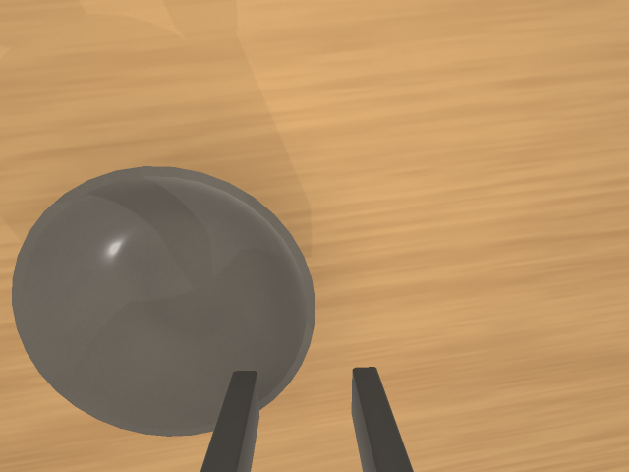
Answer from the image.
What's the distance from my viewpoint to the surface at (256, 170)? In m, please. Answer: 0.130 m
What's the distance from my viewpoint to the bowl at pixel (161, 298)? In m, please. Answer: 0.135 m
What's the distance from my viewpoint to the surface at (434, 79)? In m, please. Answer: 0.128 m
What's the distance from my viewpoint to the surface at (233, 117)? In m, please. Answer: 0.125 m
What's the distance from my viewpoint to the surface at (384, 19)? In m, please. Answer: 0.122 m
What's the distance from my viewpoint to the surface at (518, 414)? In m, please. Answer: 0.170 m
